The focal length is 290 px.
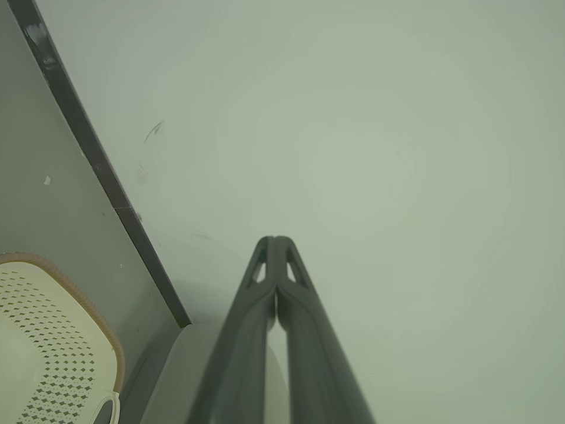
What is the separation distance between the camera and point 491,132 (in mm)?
469

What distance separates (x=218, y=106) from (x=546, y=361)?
109.4 centimetres

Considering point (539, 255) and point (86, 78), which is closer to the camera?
point (86, 78)

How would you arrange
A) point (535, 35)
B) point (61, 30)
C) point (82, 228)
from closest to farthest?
point (535, 35) < point (61, 30) < point (82, 228)

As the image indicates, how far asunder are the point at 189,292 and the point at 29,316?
417mm

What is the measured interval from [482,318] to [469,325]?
0.039 meters

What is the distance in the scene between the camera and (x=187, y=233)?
2.210ft

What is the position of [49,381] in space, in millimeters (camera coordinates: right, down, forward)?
(-367, 268, 435)

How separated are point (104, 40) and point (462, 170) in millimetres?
659

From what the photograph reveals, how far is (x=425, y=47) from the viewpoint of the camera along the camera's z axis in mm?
416

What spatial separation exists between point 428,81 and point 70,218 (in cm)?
67.4

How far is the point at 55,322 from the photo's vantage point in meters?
0.407

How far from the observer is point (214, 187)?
0.595 meters

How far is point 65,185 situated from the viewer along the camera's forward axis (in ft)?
1.722

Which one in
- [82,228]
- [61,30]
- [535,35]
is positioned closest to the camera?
[535,35]

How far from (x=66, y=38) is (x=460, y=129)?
0.684 meters

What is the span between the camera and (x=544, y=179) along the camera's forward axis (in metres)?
0.499

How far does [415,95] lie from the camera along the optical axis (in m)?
0.455

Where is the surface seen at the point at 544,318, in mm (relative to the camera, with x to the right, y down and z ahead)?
(645, 264, 689)

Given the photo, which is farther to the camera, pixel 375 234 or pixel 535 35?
pixel 375 234

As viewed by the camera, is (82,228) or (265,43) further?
(82,228)

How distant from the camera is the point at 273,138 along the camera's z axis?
1.715ft

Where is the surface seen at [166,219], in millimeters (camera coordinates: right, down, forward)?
(-264, 18, 658)
